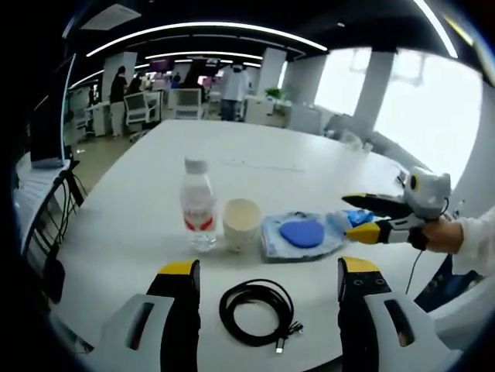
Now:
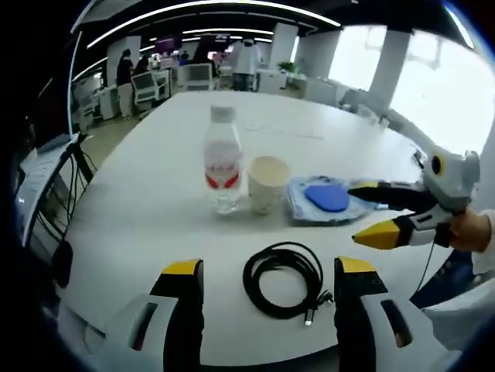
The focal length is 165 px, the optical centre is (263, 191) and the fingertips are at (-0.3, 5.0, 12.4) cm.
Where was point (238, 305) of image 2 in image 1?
[215, 332]
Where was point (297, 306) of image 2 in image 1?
[269, 335]
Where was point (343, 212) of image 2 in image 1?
[316, 247]
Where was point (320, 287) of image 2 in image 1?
[291, 318]
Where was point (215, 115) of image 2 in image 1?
[189, 166]
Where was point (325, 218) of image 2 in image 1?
[298, 254]
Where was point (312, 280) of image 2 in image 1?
[283, 313]
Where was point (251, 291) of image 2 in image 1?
[226, 321]
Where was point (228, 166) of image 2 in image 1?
[202, 212]
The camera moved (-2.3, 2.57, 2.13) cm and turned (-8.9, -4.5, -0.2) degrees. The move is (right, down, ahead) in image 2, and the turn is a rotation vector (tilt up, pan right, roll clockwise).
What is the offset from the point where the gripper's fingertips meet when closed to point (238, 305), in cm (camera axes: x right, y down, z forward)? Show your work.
In image 1: (215, 332)
Lens distortion: too large to triangulate
Depth by eye ~ 17.5 cm
Right of the camera ~ -3.2 cm
Down from the camera ~ 14.8 cm
From the fingertips = (right, down, depth) - fingertips = (-3.2, 14.8, 17.5) - (-0.3, 5.0, 12.4) = (-2.9, 9.8, 5.1) cm
Between the fingers? no
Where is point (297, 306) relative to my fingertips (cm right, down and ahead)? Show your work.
In image 1: (269, 335)
Lens distortion: too large to triangulate
Depth by eye ~ 17.8 cm
Right of the camera ~ 4.5 cm
Down from the camera ~ 15.4 cm
From the fingertips = (right, down, depth) - fingertips = (4.5, 15.4, 17.8) - (-0.3, 5.0, 12.4) = (4.8, 10.4, 5.4) cm
Between the fingers? no
